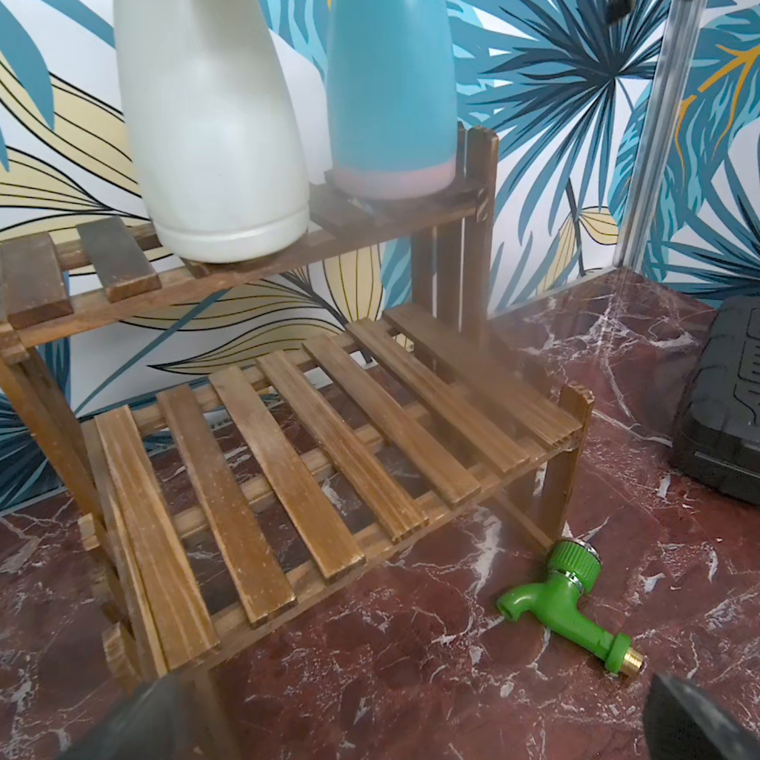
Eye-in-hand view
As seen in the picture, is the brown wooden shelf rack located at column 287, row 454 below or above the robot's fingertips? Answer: above
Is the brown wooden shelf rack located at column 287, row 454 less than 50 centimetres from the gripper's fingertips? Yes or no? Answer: yes
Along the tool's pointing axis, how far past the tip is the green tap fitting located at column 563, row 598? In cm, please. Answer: 22.4
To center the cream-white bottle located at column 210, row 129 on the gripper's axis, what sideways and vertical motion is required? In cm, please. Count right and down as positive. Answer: -8.8, -9.5
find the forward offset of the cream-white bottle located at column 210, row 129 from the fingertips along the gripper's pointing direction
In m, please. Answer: 0.185
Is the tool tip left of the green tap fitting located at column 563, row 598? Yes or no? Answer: yes
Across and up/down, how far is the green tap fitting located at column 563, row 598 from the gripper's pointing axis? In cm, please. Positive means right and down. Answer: 11.8, 20.6
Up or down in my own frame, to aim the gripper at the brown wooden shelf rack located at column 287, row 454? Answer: down
